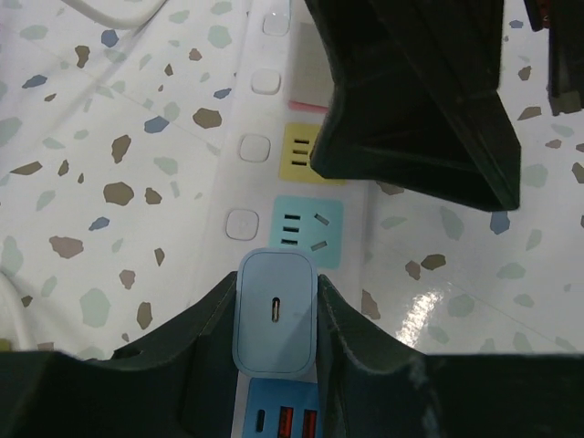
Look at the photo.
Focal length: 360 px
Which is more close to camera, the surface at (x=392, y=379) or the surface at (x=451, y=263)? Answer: I'd say the surface at (x=392, y=379).
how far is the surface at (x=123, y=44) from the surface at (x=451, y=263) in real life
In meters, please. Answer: 0.256 metres or so.
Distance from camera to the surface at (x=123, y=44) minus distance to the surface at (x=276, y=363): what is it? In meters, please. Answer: 0.131 metres farther.
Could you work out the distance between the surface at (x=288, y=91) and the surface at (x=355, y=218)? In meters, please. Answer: approx 0.080 metres
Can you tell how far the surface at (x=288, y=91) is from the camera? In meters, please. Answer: It's about 0.194 metres away.
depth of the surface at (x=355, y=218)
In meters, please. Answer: Approximately 0.173 metres.
